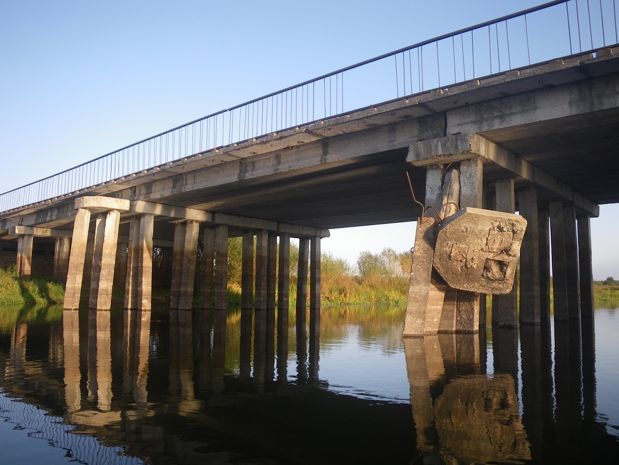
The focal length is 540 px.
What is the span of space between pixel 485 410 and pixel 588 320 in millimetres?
19751

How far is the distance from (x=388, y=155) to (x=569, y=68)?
550cm

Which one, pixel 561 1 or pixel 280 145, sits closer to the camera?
pixel 561 1

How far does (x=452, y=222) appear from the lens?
1219cm

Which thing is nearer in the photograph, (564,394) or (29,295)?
(564,394)

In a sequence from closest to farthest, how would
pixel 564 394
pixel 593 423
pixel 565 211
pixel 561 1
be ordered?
pixel 593 423 → pixel 564 394 → pixel 561 1 → pixel 565 211

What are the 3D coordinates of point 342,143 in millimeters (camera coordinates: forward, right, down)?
(16185, 999, -2671)

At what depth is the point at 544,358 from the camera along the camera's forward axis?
33.3 feet

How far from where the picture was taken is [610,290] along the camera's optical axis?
2482 inches

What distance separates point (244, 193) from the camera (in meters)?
23.1

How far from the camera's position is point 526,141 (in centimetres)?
1408

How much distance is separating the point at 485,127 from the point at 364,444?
10.2 m

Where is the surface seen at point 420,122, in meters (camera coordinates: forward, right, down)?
(14.25, 2.92, -2.91)

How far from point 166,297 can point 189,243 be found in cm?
1302

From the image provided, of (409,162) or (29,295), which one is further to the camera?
(29,295)

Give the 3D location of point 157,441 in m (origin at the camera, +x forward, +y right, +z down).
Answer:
(4.57, -1.28, 1.77)

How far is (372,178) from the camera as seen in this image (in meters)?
19.2

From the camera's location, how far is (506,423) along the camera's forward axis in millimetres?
5199

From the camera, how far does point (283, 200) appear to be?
80.6ft

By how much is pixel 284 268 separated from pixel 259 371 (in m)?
23.9

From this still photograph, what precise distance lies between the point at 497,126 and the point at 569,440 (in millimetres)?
9508

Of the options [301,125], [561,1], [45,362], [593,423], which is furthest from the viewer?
[301,125]

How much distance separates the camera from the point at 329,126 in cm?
1544
